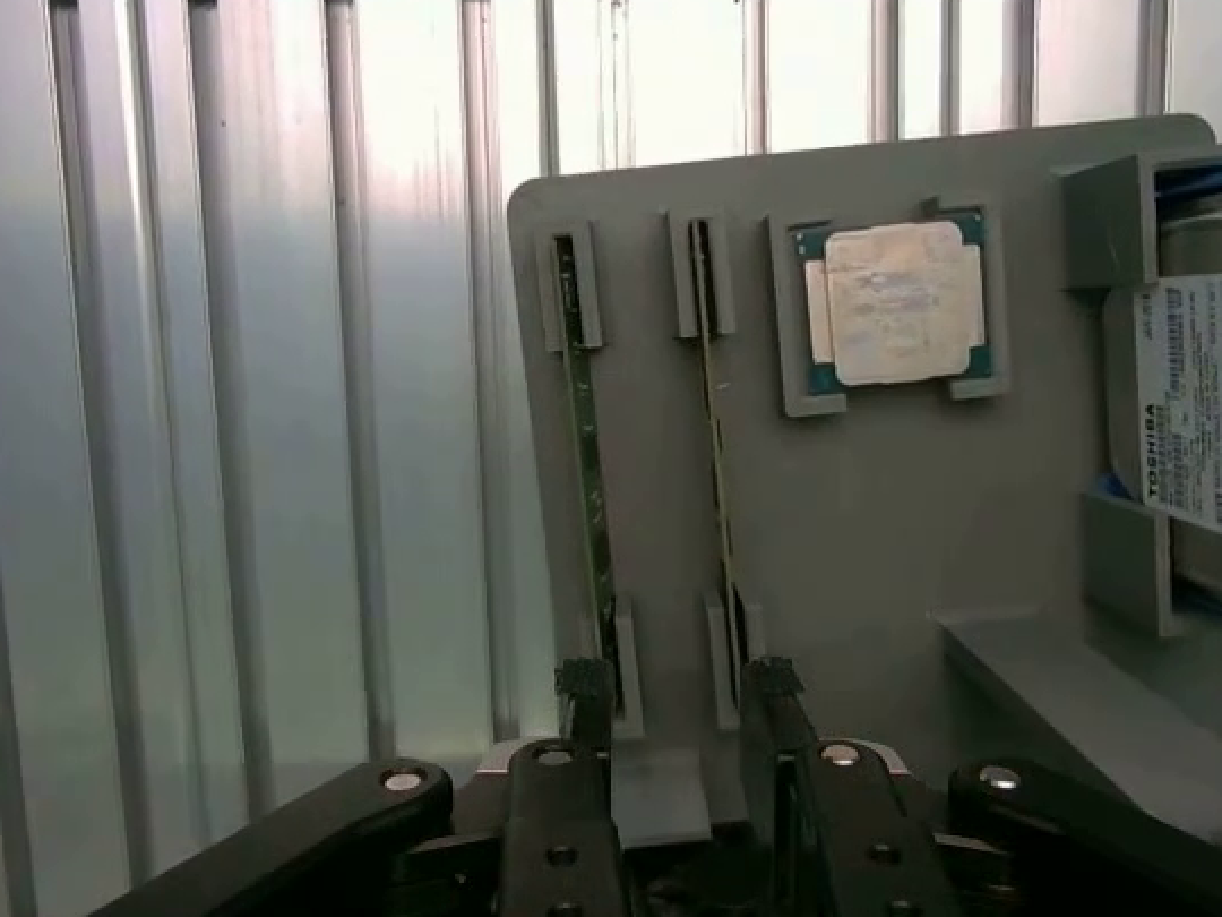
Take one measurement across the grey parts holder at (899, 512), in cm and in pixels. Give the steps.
True span ≈ 18.9 cm
Edges: (857, 148), (920, 770)
Span in the image = √((920 − 857)² + (770 − 148)²) = 625 px
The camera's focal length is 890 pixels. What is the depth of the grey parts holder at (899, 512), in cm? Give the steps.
Depth = focal length × true span ÷ span in the image = 890 × 18.9 ÷ 625 = 26.9 cm
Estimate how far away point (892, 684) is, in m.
0.271
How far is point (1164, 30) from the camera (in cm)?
26.3
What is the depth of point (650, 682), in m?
0.268
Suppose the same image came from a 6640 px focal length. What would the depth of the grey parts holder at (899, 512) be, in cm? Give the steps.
Depth = focal length × true span ÷ span in the image = 6640 × 18.9 ÷ 625 = 200.8 cm
